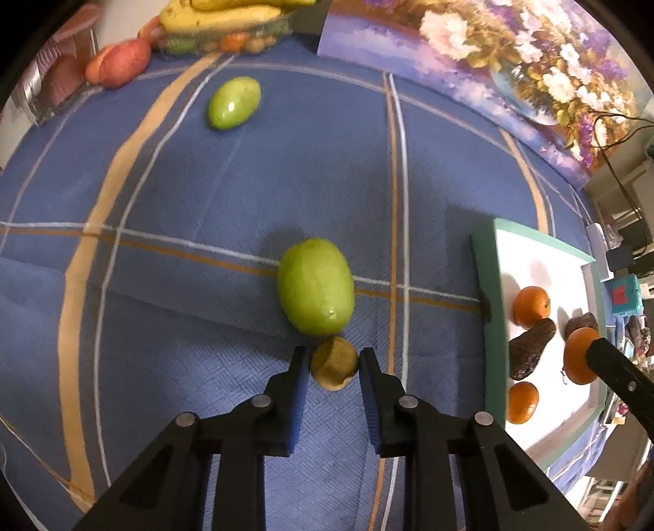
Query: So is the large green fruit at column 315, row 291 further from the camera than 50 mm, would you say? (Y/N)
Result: Y
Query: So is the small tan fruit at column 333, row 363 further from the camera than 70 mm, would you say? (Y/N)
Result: Y
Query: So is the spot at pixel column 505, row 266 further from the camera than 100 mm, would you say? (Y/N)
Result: Y
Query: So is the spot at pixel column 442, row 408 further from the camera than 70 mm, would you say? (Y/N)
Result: Y
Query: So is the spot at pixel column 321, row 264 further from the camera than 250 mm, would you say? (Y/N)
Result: N
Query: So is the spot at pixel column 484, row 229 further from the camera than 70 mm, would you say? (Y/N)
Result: Y
